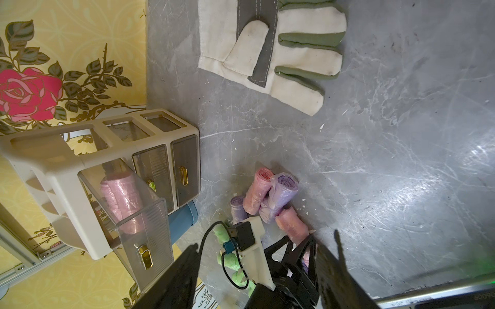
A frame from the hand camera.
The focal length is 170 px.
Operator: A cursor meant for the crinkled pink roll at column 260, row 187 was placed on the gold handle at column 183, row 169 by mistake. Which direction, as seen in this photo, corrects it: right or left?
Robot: Right
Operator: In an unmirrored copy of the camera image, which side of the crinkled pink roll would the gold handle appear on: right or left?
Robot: Left
